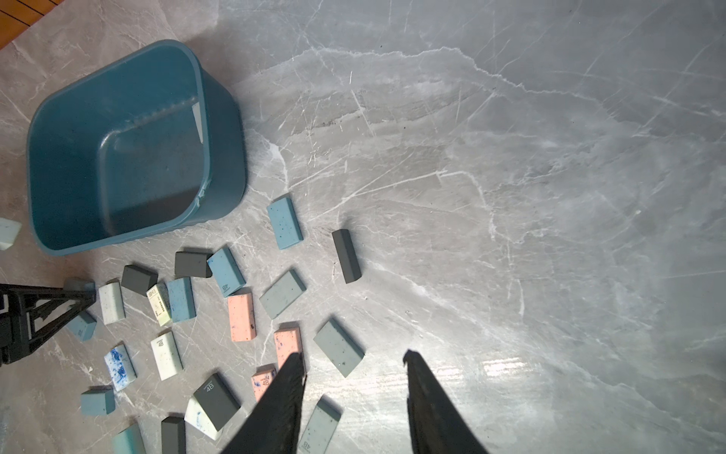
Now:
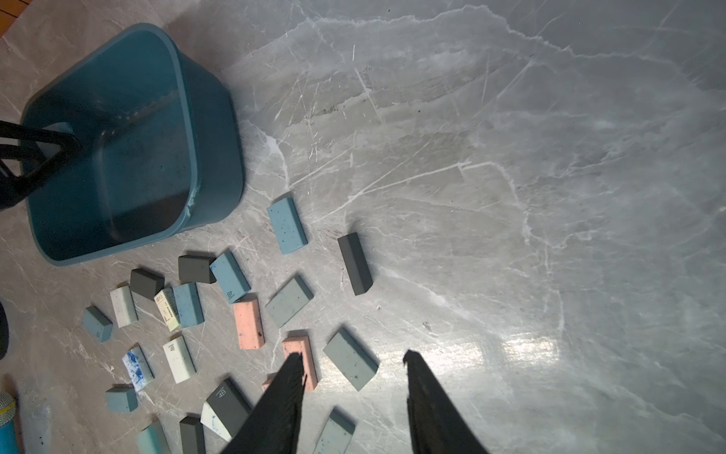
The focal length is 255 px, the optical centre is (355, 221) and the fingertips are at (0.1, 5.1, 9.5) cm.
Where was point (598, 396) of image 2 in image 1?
[553, 371]
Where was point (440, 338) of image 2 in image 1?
[420, 325]
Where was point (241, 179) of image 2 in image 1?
[244, 180]
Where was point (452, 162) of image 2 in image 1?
[431, 170]
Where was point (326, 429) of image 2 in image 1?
[313, 418]
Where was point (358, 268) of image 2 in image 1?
[350, 261]
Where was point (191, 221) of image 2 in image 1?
[198, 212]
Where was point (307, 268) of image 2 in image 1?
[301, 262]
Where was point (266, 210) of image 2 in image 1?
[266, 209]
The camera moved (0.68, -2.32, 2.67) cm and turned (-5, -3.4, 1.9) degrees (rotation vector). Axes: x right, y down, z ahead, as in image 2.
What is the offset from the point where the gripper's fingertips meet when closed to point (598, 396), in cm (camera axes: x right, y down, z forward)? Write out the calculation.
Match in image 1: (553, 371)
Lens distortion: small
With the camera's turn undone = (553, 371) rotated by (5, 3.4, -1.9) degrees = (573, 342)
Shift in y = 342 - 396 = -54 px
Pixels from centre = 342 - 221 = 121 px
Depth = (focal length * move down - pixels from centre * move ahead) / shift = (255 * (-2.32) - 121 * 2.67) / (-54) = (-591.6 - 323.07) / (-54) = -914.67 / (-54) = 16.9 cm
Right of the camera ~ 16.2 cm
Down from the camera ~ 10.8 cm
Offset = (right, down, depth) - fingertips = (16.2, 10.8, 16.9) - (0.1, 5.1, 9.5) = (16.1, 5.7, 7.4) cm
Is that point where the fingertips would close? no
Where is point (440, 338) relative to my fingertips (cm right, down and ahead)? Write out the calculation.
Match in image 1: (420, 325)
Lens distortion: small
With the camera's turn undone = (420, 325) rotated by (5, 3.4, -1.9) degrees = (437, 299)
Shift in y = 299 - 338 = -39 px
Pixels from centre = 299 - 221 = 78 px
Depth = (focal length * move down - pixels from centre * move ahead) / shift = (255 * (-2.32) - 78 * 2.67) / (-39) = (-591.6 - 208.26) / (-39) = -799.86 / (-39) = 20.5 cm
Right of the camera ~ 6.9 cm
Down from the camera ~ 8.8 cm
Offset = (right, down, depth) - fingertips = (6.9, 8.8, 20.5) - (0.1, 5.1, 9.5) = (6.8, 3.7, 11.0) cm
Is that point where the fingertips would close? no
